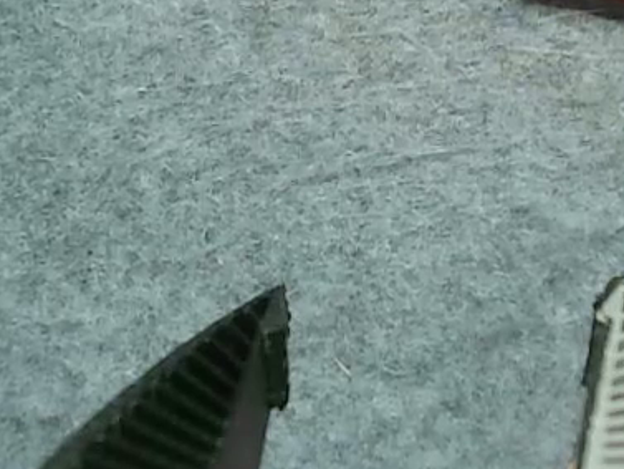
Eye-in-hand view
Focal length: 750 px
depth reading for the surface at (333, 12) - 184 mm
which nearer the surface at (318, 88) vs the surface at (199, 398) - The surface at (199, 398)
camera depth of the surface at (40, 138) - 183 mm
